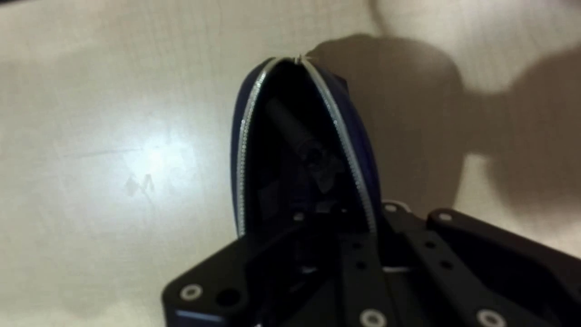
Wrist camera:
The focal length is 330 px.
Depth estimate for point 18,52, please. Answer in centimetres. roughly 25 cm
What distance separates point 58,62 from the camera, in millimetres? roughly 251 mm
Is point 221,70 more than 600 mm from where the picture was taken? no
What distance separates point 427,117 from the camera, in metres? roughly 0.24 m
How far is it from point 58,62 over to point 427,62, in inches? roughly 11 in
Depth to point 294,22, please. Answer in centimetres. roughly 23 cm
